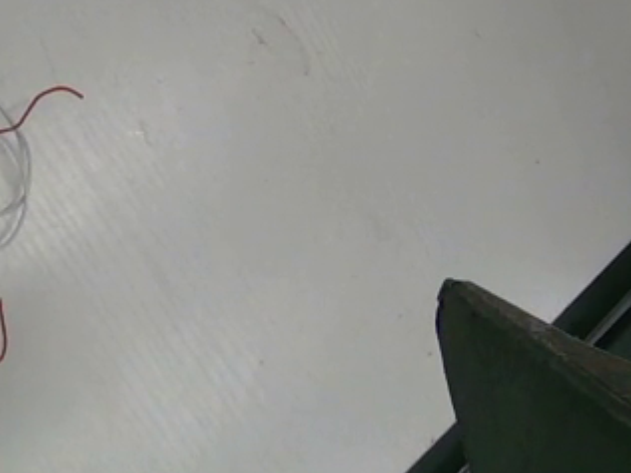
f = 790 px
(1) Determine the distance from the spot at (606, 214) to the spot at (512, 332). I need it in meters.
Solution: about 0.42 m
(2) Find the distance between the spot at (556, 314) and the camera. I need it in meters.
Solution: about 0.49 m
(3) Order the spot at (512, 332) and the spot at (428, 156) by distance to the camera: which is closest?
Solution: the spot at (512, 332)
(4) Could you estimate how far the spot at (502, 362) is from the camera, in meters?
Solution: about 0.12 m
(5) Which is the closer of the two, the spot at (514, 154) or the spot at (74, 322)?
Solution: the spot at (74, 322)
(6) Can you measure the spot at (556, 314) to the spot at (428, 156), in meters?
Solution: about 0.13 m
(7) Let me know the depth of the spot at (606, 214). I need it in meters.
Solution: about 0.51 m
(8) From the spot at (74, 322), how far is the spot at (502, 362), in meters?
Solution: about 0.25 m
